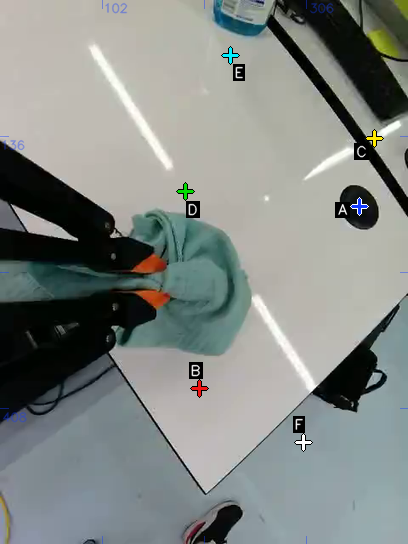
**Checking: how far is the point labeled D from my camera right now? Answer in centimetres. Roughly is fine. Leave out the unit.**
32

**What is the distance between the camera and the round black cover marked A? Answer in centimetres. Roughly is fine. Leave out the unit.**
38

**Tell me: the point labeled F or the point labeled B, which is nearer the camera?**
point labeled B

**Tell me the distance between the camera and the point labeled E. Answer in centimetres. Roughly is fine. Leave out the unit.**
38

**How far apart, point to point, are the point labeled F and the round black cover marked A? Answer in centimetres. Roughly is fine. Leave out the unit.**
122

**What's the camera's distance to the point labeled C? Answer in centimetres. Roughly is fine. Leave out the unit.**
41

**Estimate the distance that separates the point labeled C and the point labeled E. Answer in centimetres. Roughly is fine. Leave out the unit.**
34

